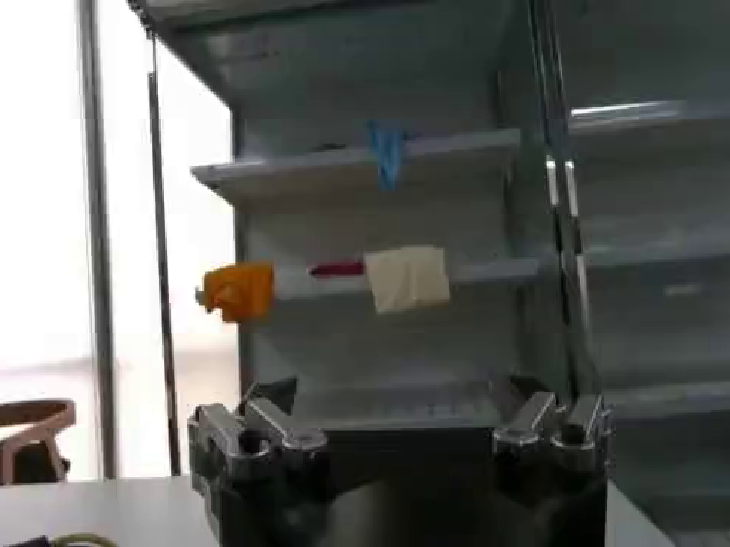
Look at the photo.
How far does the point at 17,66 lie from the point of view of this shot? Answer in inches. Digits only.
84.8
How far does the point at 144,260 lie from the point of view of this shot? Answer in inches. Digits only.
77.7
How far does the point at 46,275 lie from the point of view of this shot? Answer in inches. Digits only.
81.2
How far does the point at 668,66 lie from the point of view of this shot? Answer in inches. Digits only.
60.2
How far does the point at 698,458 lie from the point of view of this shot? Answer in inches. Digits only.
53.2
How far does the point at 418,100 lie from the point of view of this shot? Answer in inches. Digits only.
65.1
